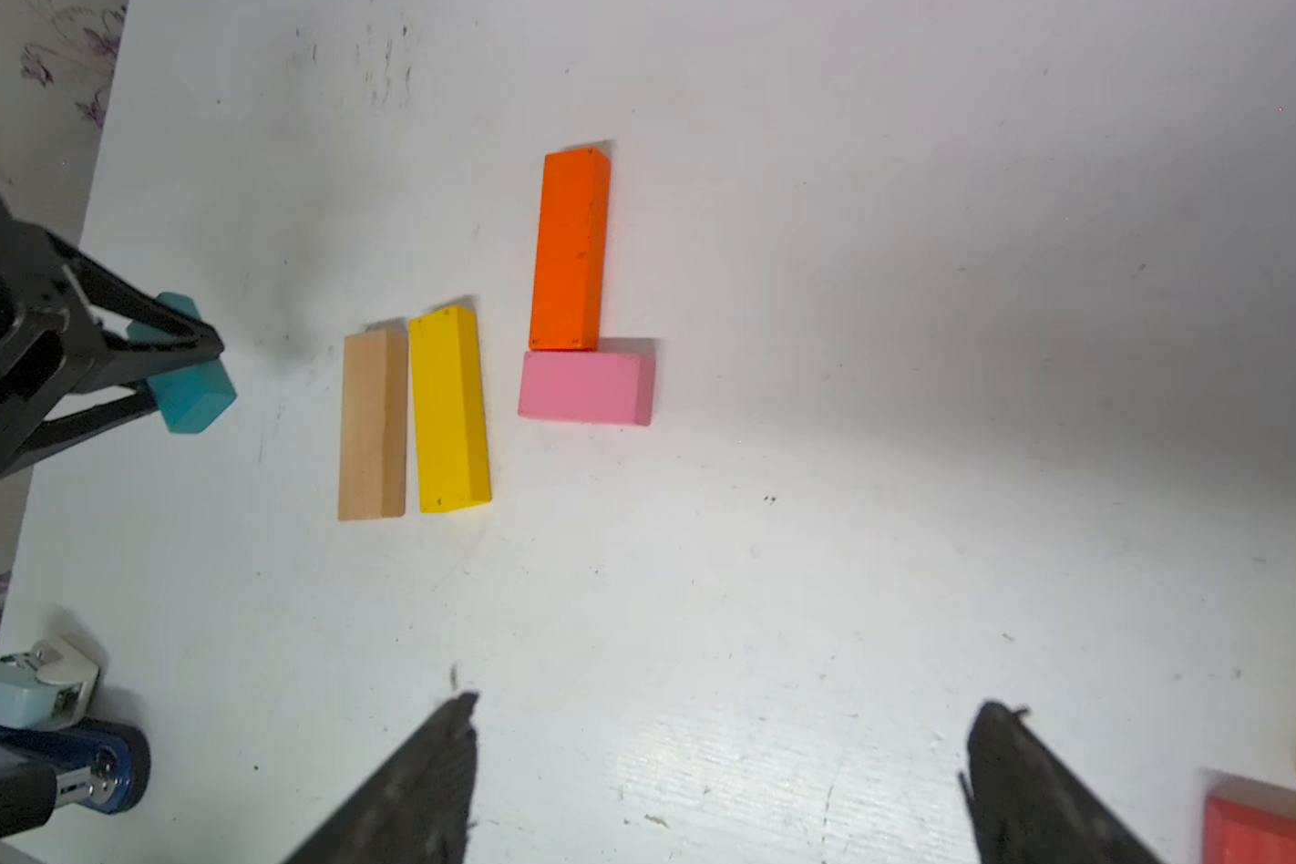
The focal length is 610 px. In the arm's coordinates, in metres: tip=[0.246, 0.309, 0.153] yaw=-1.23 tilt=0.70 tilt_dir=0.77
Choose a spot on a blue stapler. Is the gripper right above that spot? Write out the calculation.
Blue stapler: pixel (38, 769)
Where the gripper would land: (847, 599)
Error right in the image ≈ -0.394 m
Error up in the image ≈ -0.094 m
Image right, in the arm's axes = (cos(yaw), sin(yaw)) = (cos(-1.23), sin(-1.23)) = (0.334, -0.942)
Image up, in the arm's axes = (-sin(yaw), cos(yaw)) = (0.942, 0.334)
Move = error right × image right + error up × image up = -0.394 × (0.334, -0.942) + (-0.094) × (0.942, 0.334) = (-0.220, 0.340) m
Goal = tip + move = (0.246, 0.309) + (-0.220, 0.340) = (0.026, 0.649) m
Distance to move = √((-0.220)² + 0.340²) = 0.405 m
Lined up (within 0.02 m)? 0.405 ≥ 0.02, so no
